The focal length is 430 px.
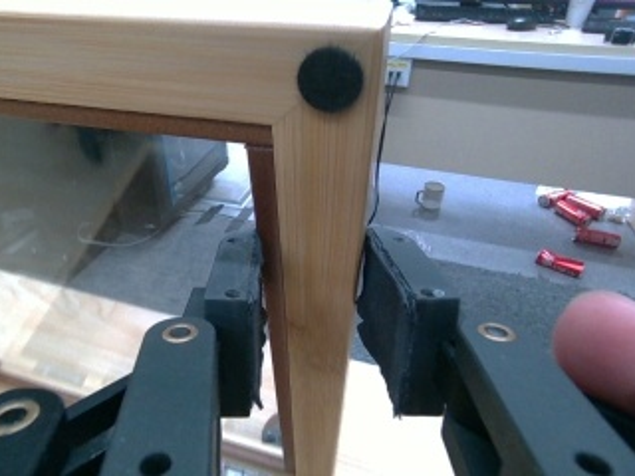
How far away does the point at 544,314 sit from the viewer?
1.450 metres

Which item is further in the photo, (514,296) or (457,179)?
(457,179)

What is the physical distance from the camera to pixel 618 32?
1.254 meters

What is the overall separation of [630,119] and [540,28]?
384 millimetres

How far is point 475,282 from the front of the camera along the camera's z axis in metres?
1.573

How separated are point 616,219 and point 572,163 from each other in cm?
70.7

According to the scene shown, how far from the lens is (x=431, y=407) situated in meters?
0.084

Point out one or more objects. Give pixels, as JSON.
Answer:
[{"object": "round black bumper", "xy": [332, 80]}]

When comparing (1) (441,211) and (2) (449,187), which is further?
(2) (449,187)

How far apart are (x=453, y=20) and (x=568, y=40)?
1.196 ft

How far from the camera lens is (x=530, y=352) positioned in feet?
0.226

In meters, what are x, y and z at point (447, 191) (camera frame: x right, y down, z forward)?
(0.607, -0.221, 2.098)

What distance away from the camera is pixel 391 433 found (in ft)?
1.086

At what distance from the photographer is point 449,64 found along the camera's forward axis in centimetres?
131.0

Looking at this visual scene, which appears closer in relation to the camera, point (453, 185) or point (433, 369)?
point (433, 369)

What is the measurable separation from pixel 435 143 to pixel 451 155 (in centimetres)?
6.7

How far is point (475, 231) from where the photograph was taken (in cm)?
183.6

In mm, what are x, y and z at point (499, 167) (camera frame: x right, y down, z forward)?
(585, -229, 1455)
